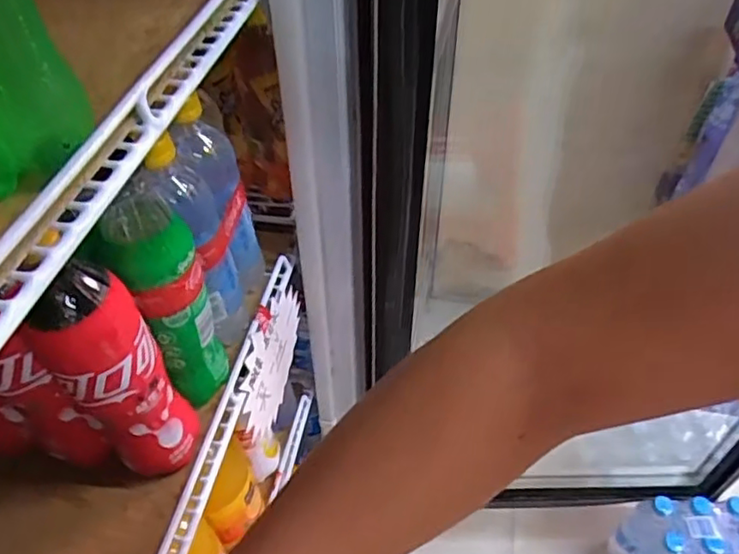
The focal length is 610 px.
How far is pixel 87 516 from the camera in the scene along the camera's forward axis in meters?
0.46

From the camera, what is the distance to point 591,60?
1173mm

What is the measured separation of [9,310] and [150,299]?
0.18 meters

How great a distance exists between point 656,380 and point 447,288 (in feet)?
4.61

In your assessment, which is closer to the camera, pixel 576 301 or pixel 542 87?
pixel 576 301

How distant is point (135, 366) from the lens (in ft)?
1.25

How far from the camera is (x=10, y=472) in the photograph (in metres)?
0.49

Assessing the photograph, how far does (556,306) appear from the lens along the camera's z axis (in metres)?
0.26

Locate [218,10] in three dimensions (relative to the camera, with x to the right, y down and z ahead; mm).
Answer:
(-100, -177, 404)

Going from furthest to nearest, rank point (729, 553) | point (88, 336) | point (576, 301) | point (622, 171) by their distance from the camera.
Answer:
point (622, 171)
point (729, 553)
point (88, 336)
point (576, 301)

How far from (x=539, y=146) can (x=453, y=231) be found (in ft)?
0.99

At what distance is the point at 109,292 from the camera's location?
0.37m

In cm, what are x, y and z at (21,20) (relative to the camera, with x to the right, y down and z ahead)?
(-13.8, -10.2, 24.1)

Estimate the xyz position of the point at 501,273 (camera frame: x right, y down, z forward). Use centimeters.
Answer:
(34.8, -1.0, 161.1)

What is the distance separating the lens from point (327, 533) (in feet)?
0.93

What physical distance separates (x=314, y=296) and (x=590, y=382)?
0.48 meters

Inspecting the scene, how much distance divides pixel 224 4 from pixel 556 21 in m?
0.81

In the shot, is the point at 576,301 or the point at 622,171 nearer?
the point at 576,301

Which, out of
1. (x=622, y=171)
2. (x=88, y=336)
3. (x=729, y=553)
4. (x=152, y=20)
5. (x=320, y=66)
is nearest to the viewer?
(x=88, y=336)

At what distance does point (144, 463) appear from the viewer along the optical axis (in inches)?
17.72

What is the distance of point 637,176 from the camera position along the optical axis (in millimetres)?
1179

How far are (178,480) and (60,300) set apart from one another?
197 mm

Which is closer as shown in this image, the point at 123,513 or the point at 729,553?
the point at 123,513
